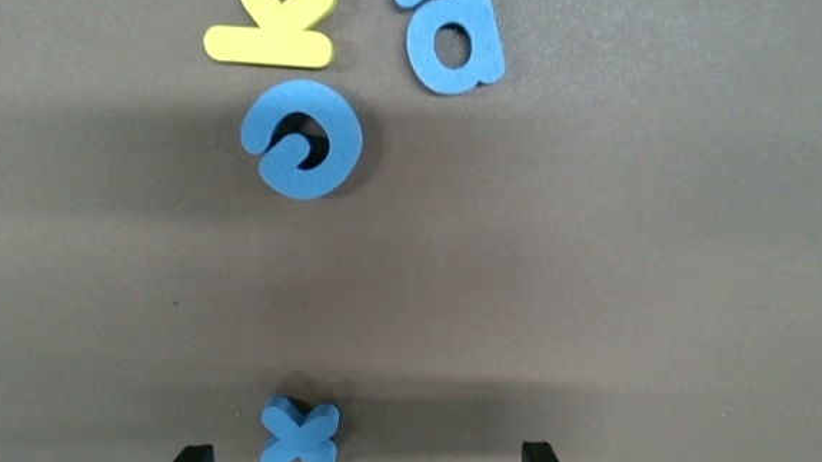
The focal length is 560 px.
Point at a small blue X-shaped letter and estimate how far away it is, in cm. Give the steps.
Position in the image: (298, 434)
Endpoints: (270, 433), (335, 436)
Apparent span = sqrt((335 - 270)^2 + (436 - 433)^2) = 65 px
Actual span: about 2.1 cm
Depth = focal length * actual span / apparent span = 560 * 2.1 / 65 = 18.1 cm
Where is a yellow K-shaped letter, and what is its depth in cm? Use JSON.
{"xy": [273, 26], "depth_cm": 14.2}
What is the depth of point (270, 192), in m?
0.162
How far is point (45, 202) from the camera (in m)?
0.165
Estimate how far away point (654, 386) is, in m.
0.175
